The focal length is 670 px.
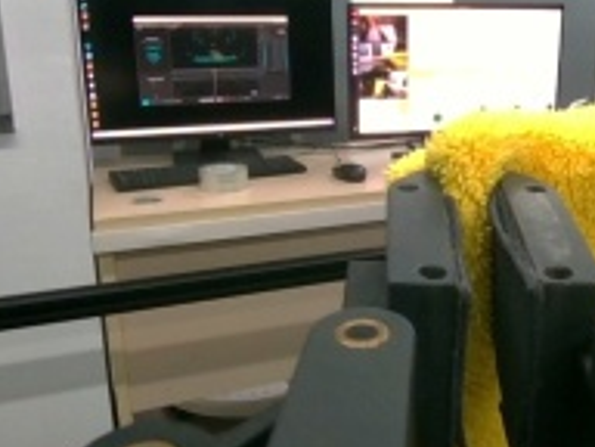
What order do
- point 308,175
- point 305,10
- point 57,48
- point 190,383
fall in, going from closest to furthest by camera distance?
point 57,48 < point 190,383 < point 308,175 < point 305,10

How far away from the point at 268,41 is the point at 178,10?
0.225 metres

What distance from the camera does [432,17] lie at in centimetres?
170.2

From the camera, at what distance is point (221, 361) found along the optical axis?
4.806 ft

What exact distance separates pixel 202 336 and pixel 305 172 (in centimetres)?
44.1

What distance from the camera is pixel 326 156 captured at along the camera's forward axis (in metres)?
1.746

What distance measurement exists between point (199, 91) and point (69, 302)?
806 mm

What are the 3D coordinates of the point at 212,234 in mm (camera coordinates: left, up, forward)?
(158, -19, 1326)

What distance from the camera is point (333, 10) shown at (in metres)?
1.725

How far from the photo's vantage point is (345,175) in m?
1.544

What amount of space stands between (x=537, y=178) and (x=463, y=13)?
174.5 centimetres

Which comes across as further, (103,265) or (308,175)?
(308,175)

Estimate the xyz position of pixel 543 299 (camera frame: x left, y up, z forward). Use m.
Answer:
(-0.027, -0.008, 0.071)

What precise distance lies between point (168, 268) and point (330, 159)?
54.1 centimetres

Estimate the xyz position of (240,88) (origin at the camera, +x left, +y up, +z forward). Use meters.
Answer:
(0.138, 0.338, 1.701)

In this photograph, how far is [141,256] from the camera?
132.0 cm

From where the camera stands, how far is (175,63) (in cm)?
164.9

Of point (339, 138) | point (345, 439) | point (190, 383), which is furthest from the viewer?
point (339, 138)

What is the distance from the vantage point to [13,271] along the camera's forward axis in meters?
1.261

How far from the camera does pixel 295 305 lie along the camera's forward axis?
1480 mm

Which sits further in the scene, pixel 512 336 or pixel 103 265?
pixel 103 265

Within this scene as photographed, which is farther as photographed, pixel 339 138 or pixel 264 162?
pixel 339 138

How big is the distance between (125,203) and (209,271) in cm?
39.8
